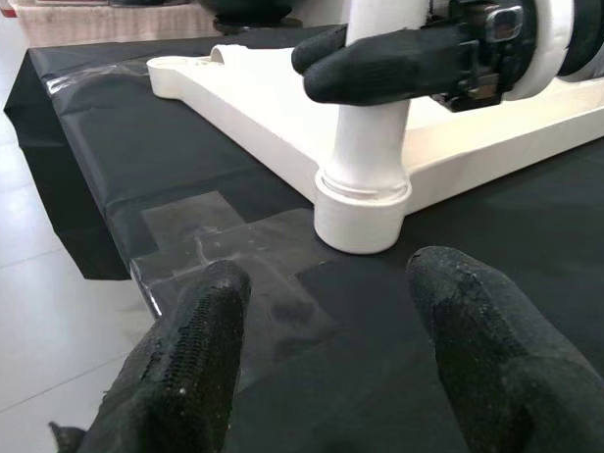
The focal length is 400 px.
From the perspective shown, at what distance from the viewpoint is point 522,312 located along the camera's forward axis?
6.7cm

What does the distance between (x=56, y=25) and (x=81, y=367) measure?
83.6 centimetres

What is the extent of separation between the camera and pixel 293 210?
27.9cm

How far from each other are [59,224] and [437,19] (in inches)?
31.66

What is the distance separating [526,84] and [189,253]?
0.631ft

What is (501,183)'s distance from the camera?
1.039ft

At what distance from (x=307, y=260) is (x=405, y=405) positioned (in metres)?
0.10

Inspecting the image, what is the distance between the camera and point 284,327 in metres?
0.20

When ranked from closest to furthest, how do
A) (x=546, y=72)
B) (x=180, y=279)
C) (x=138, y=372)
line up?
1. (x=138, y=372)
2. (x=546, y=72)
3. (x=180, y=279)

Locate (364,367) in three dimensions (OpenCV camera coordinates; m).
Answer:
(0.028, 0.064, 0.182)

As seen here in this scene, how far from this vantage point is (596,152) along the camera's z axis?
14.76 inches

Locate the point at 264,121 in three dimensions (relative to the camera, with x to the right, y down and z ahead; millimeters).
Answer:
(-28, -79, 300)

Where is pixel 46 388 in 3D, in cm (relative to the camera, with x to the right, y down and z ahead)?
(-54.3, 34.5, 85.2)

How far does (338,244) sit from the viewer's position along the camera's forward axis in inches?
9.39

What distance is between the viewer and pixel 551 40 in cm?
15.3

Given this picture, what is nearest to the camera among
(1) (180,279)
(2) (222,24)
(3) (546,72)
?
(3) (546,72)

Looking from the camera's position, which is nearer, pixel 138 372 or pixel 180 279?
pixel 138 372

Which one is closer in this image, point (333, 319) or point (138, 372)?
point (138, 372)

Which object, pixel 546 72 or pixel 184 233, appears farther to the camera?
pixel 184 233

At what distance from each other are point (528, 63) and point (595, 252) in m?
0.16

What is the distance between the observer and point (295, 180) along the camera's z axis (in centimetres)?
28.3

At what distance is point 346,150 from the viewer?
0.692 feet

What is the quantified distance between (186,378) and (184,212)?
8.75 inches
